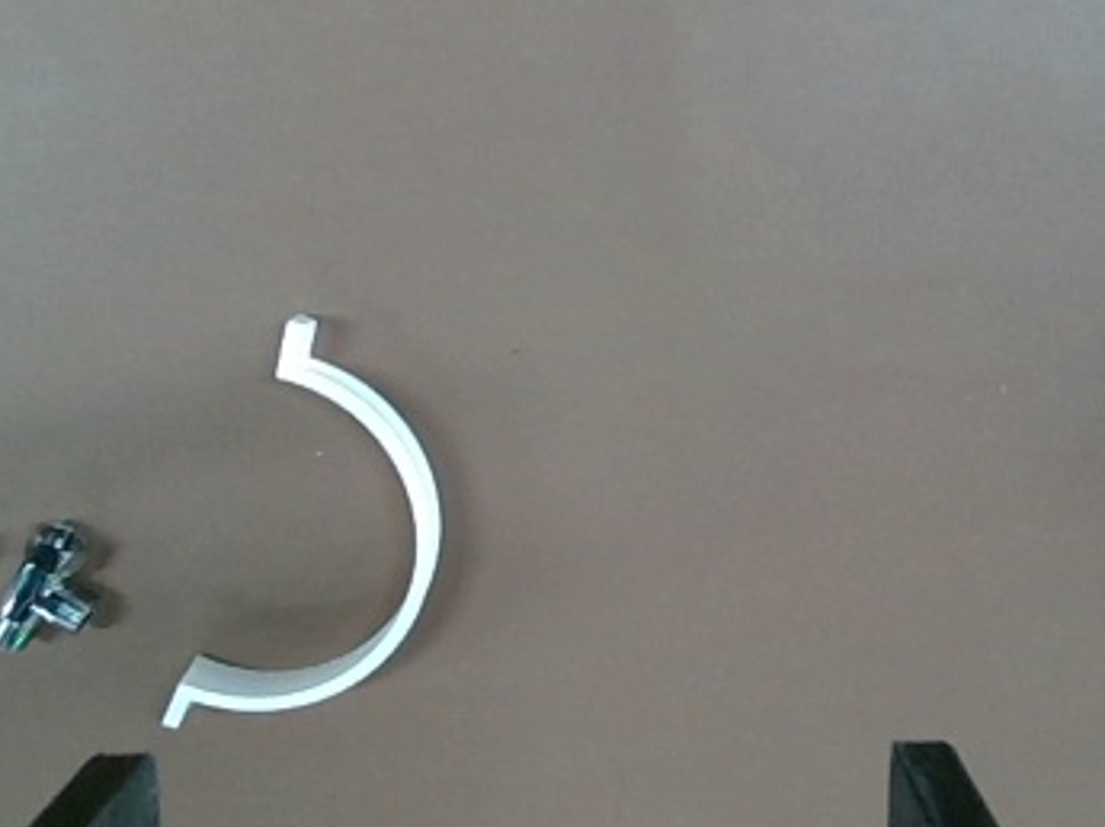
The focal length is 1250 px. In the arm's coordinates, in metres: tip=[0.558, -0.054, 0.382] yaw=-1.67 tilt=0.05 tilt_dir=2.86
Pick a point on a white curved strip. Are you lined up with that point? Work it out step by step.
White curved strip: at (209, 681)
Where the gripper would land: (594, 330)
Offset right in the picture ~ -0.177 m
Offset up in the picture ~ -0.154 m
Picture right, in the arm's axes = (cos(yaw), sin(yaw)) = (cos(-1.67), sin(-1.67)) = (-0.099, -0.995)
Picture up, in the arm's axes = (-sin(yaw), cos(yaw)) = (0.995, -0.099)
Move = offset right * picture right + offset up * picture up = -0.177 * (-0.099, -0.995) + (-0.154) * (0.995, -0.099) = (-0.136, 0.191) m
Target = tip + move = (0.558, -0.054) + (-0.136, 0.191) = (0.422, 0.137) m
Length of the move = sqrt((-0.136)**2 + 0.191**2) = 0.234 m
Lined up (within 0.02 m)? 0.234 >= 0.02, so no
